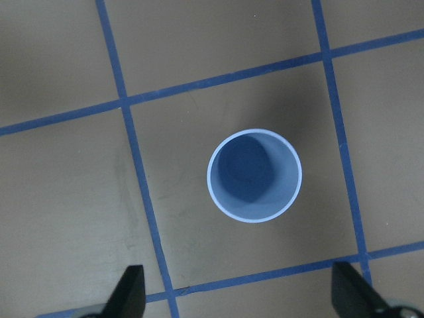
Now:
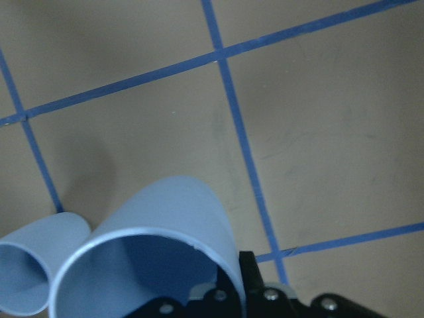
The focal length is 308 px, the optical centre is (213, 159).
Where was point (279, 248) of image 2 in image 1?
[173, 287]
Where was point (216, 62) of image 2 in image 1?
[120, 109]
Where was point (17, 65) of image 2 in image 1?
out of view
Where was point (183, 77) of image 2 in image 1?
[89, 120]
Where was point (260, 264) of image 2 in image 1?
[154, 302]
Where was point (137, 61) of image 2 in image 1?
[49, 102]
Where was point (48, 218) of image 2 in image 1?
out of view
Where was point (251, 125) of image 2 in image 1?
[149, 167]
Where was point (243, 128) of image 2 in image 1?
[142, 169]
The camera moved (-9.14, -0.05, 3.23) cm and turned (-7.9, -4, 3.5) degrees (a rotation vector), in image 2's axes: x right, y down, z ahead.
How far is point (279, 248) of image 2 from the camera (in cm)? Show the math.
Same point in image 1: (173, 287)
Lens distortion: small
Corrected for the turn = (173, 287) rotated by (7.9, 4, -3.5) degrees = (202, 240)
Parallax in x = 202 - 279 = -77 px
Pixels from centre = 202 - 213 = -11 px
Depth = (focal length * move right - pixels from centre * move ahead) / parallax = (308 * (-9.14) - (-11) * 3.23) / (-77) = (-2815.12 - (-35.53)) / (-77) = -2779.59 / (-77) = 36.1 cm
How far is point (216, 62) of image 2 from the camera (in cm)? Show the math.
Same point in image 1: (120, 109)
Lens distortion: small
Corrected for the turn = (120, 109) rotated by (7.9, 4, -3.5) degrees = (136, 71)
Parallax in x = 136 - 216 = -80 px
Pixels from centre = 136 - 213 = -77 px
Depth = (focal length * move right - pixels from centre * move ahead) / parallax = (308 * (-9.14) - (-77) * 3.23) / (-80) = (-2815.12 - (-248.71)) / (-80) = -2566.41 / (-80) = 32.1 cm
